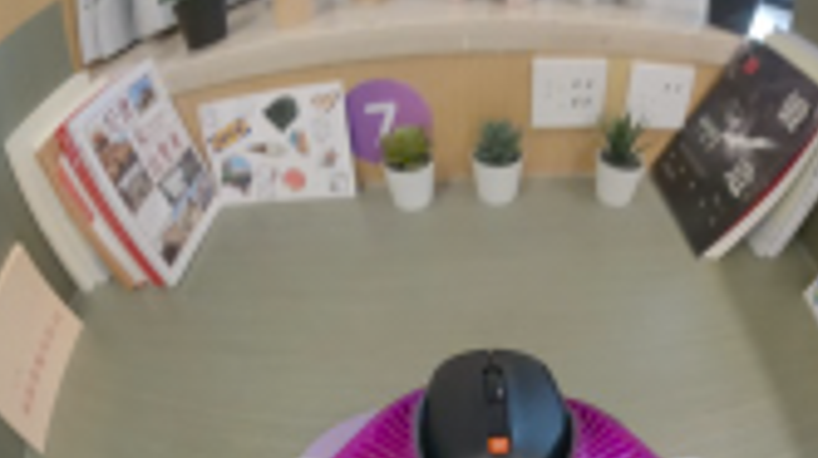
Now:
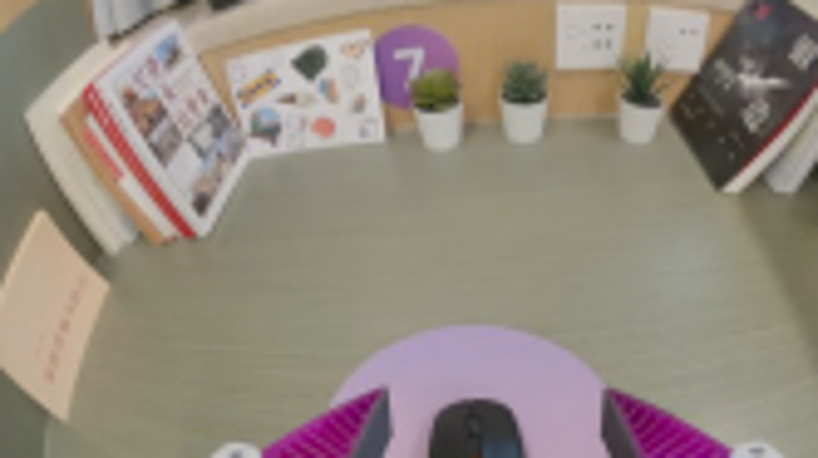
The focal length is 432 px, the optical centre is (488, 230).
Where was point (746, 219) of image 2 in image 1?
[726, 287]
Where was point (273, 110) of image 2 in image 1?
[244, 159]
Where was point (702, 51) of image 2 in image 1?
[686, 107]
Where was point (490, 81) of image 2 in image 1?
[463, 138]
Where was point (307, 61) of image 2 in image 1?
[278, 111]
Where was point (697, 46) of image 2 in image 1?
[681, 102]
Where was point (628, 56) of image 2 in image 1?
[608, 114]
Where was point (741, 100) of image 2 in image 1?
[725, 162]
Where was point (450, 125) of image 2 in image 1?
[421, 184]
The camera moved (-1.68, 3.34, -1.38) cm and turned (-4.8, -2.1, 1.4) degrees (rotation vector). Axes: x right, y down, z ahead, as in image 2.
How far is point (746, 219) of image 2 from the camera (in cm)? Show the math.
In image 1: (726, 287)
Lens distortion: too large to triangulate
Estimated depth ≈ 43.1 cm
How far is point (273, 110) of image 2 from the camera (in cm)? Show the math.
In image 1: (244, 159)
Lens distortion: too large to triangulate
Estimated depth ≈ 52.0 cm
